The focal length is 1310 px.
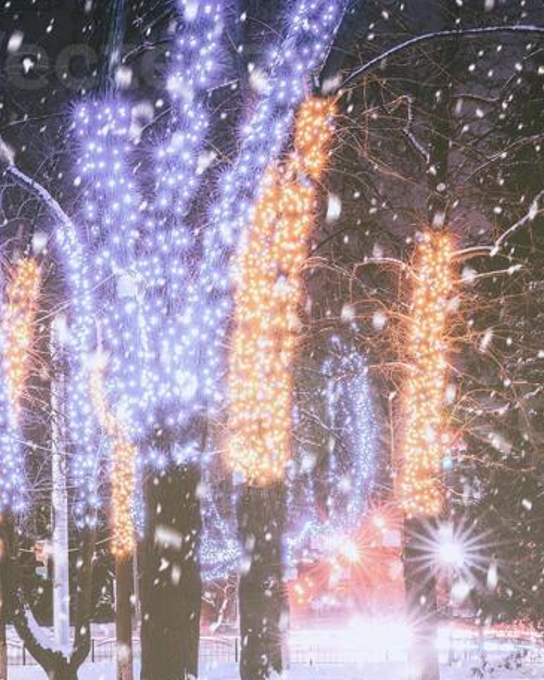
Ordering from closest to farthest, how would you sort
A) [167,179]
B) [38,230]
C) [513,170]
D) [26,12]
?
[167,179] → [26,12] → [38,230] → [513,170]

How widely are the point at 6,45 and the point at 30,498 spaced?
561 inches

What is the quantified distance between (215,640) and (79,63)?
34.5 metres

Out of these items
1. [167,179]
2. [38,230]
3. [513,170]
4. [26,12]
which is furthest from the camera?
[513,170]

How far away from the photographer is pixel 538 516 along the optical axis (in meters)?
24.1

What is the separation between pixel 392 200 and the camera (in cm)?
2275

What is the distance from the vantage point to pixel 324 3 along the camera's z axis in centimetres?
1500

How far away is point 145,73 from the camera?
1584 centimetres

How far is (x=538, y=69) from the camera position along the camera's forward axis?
24.5 m

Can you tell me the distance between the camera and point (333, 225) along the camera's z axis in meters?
22.2

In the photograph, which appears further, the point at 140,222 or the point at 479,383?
the point at 479,383

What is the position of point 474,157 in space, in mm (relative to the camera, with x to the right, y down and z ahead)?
(3377, -3028, 22187)

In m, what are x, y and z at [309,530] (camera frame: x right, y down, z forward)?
(1.16, 5.91, 40.31)

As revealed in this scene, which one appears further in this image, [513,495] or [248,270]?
[513,495]

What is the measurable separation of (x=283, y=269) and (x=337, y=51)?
2779 millimetres

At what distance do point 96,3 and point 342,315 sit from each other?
8485mm

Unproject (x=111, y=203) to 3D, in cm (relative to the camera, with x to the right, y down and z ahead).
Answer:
(-166, -140, 1356)

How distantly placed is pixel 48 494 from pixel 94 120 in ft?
69.2

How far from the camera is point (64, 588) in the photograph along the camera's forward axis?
26107mm

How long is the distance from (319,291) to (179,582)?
1168cm

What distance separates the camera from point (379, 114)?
65.3 ft

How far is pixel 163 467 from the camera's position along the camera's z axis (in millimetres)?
12723
